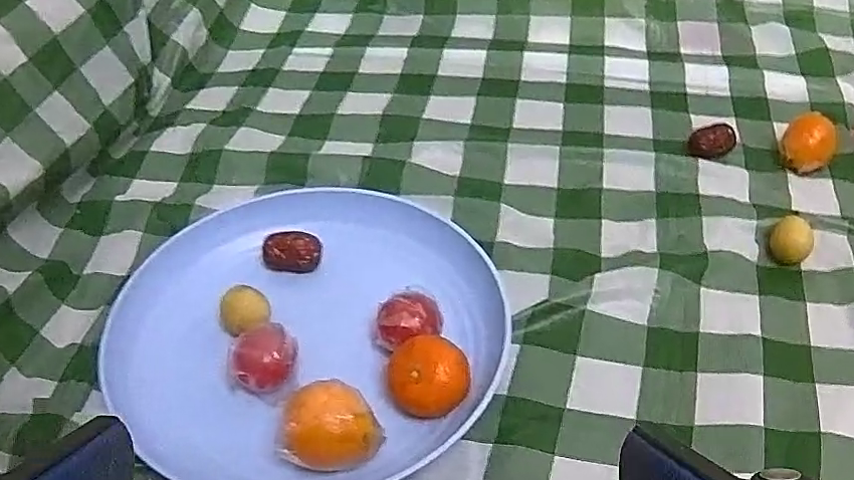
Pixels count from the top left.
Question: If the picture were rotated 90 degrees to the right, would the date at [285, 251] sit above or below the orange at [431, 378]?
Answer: above

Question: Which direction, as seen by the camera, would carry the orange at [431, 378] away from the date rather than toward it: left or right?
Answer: right

